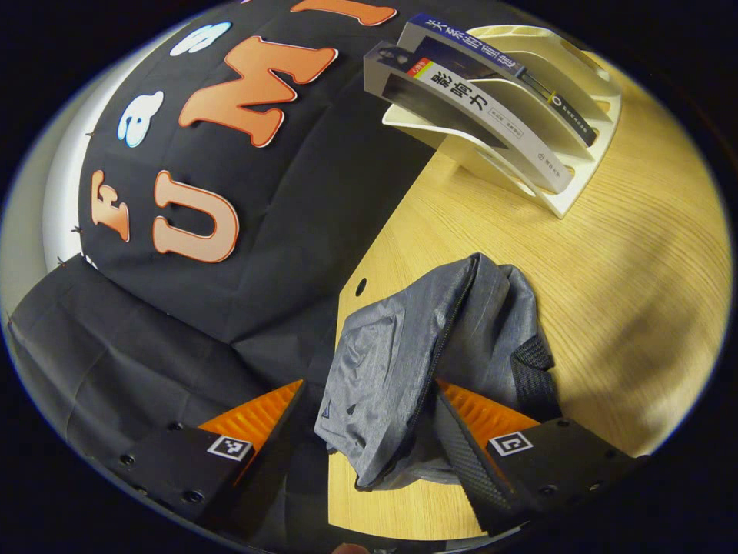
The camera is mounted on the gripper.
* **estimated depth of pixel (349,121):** 52.3 centimetres.
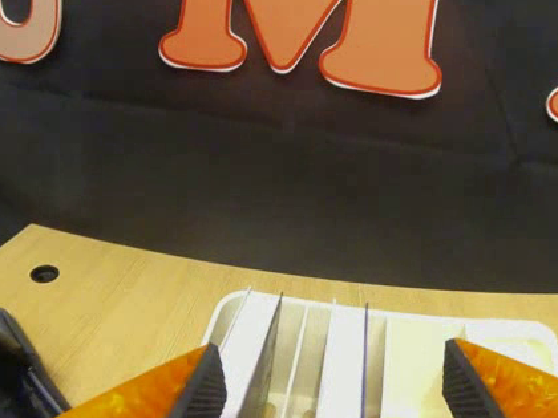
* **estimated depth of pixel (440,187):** 56.8 centimetres.
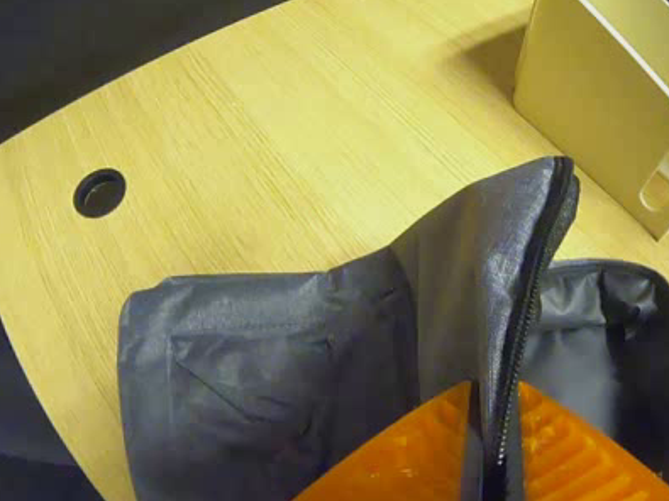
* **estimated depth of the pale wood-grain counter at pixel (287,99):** 54.7 centimetres.
